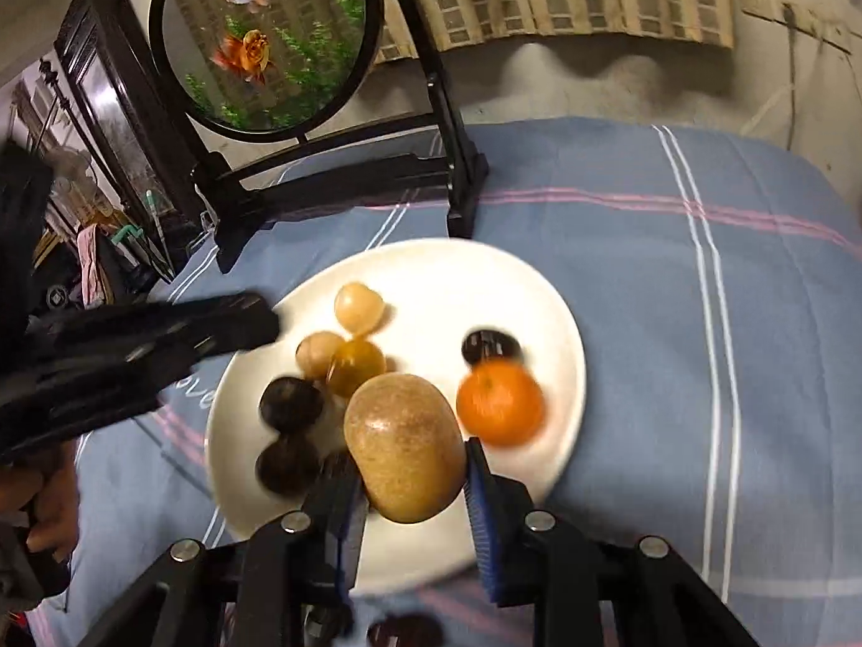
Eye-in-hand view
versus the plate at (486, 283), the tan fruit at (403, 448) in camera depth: closer
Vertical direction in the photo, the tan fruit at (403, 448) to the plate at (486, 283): up.
